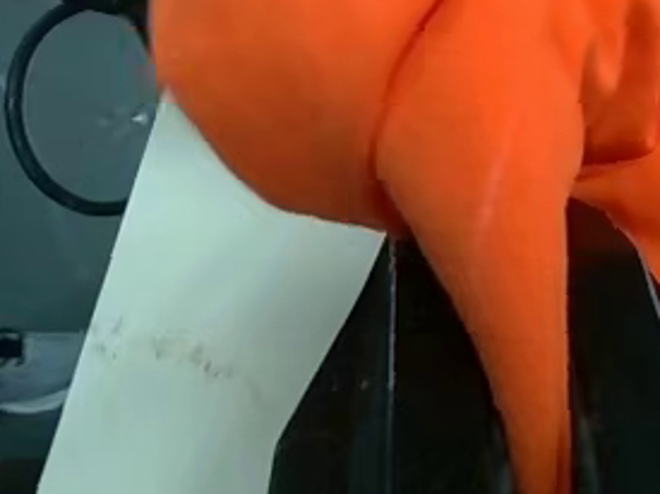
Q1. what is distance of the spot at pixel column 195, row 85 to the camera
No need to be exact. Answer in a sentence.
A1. The distance between the lens and the spot at pixel column 195, row 85 is 3 inches.

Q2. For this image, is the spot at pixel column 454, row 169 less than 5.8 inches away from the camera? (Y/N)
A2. Y

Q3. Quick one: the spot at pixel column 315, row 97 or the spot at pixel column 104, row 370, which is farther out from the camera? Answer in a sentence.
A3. Comparing how far the spot at pixel column 104, row 370 and the spot at pixel column 315, row 97 are from the camera, the farther is the spot at pixel column 104, row 370.

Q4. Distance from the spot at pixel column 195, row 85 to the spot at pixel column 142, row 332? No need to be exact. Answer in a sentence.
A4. The straight-line distance between the spot at pixel column 142, row 332 and the spot at pixel column 195, row 85 is 8 inches.

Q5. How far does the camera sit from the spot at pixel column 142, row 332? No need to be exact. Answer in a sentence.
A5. The spot at pixel column 142, row 332 is at a depth of 10 inches.

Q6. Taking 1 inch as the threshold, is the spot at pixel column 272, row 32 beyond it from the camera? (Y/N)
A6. Y

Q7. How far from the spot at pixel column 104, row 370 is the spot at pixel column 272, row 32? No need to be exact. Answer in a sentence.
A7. The Euclidean distance from the spot at pixel column 272, row 32 to the spot at pixel column 104, row 370 measures 8 inches.

